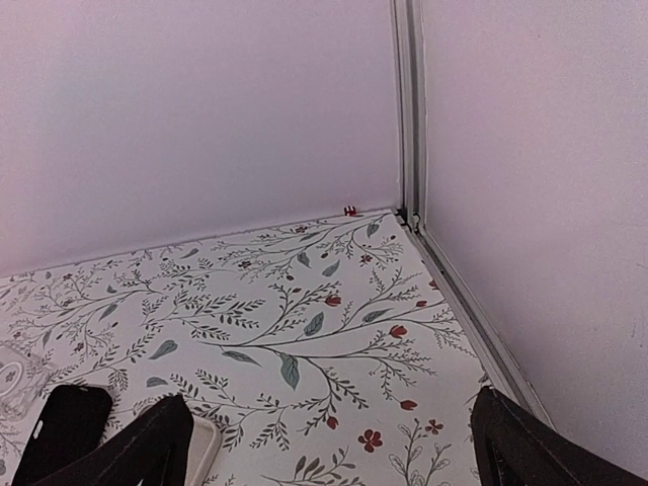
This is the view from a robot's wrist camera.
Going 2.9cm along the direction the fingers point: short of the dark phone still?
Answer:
Yes.
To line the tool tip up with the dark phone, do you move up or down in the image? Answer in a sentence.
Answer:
Aiming the end effector at the dark phone requires, in the camera image, a move down.
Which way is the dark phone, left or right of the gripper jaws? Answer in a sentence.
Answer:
Relative to the end effector, the dark phone falls on the left.
